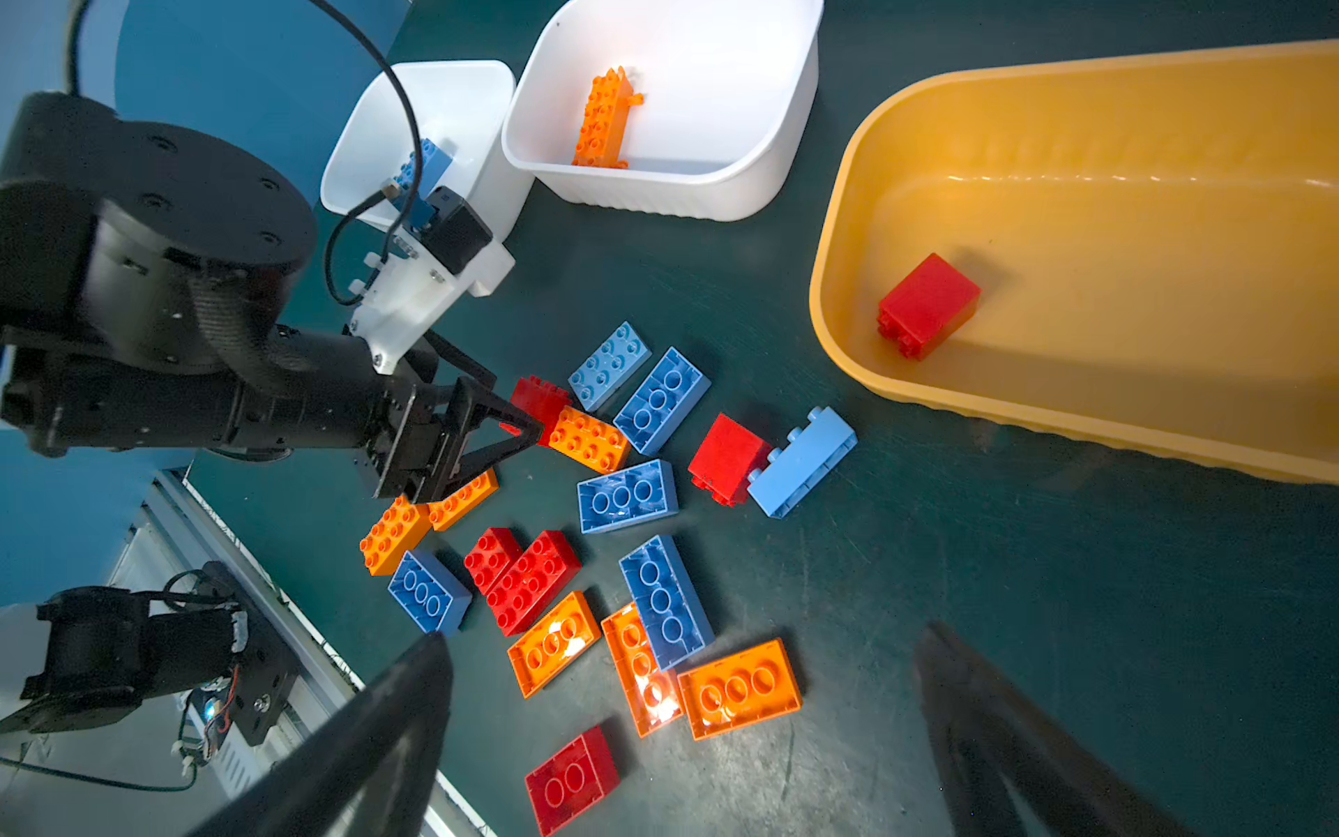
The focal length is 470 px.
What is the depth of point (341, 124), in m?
0.631
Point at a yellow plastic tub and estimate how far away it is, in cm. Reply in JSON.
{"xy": [1127, 190], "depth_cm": 25.7}
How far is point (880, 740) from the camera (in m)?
0.241
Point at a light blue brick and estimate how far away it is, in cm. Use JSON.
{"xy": [671, 390], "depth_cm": 32.1}
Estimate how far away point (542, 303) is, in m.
0.416
